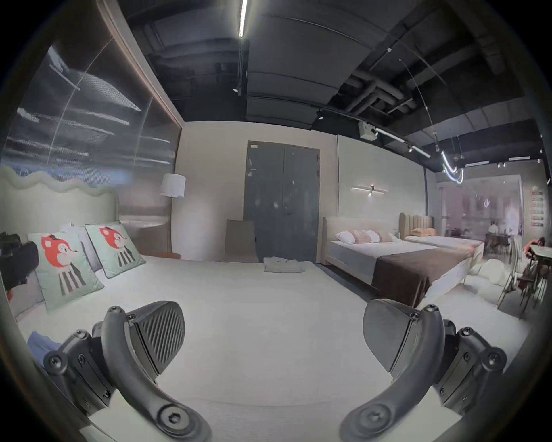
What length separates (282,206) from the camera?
300.3 centimetres

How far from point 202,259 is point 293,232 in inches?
69.66

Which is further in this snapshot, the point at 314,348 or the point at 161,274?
the point at 161,274

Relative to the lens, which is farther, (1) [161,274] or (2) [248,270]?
(2) [248,270]

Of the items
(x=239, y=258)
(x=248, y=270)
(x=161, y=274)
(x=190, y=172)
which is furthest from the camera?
(x=190, y=172)

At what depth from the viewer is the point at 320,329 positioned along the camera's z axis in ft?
1.680

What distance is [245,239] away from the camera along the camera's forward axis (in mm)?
2019

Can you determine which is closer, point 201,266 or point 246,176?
point 201,266

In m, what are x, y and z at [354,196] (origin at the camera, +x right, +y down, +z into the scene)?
(1.679, -0.554, 3.228)

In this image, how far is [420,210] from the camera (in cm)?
363.9

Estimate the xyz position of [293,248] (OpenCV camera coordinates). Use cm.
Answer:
(33.6, 50.1, 308.3)

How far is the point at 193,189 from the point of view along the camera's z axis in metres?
2.691

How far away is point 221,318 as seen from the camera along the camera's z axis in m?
0.551

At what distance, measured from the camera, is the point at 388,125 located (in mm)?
3199

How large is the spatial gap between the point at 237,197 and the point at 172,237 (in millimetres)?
1442

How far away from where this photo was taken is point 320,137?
10.053ft

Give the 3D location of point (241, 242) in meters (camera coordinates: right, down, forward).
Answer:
(-0.433, 0.252, 2.000)

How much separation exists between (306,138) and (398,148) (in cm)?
271.2

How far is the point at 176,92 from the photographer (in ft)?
8.048

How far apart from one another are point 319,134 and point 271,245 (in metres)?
2.481

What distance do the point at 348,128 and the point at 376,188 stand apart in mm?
1538

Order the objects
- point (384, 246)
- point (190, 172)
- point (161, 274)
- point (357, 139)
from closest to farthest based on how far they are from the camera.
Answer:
point (161, 274) < point (384, 246) < point (190, 172) < point (357, 139)

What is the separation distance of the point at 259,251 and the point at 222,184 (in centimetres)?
140.0
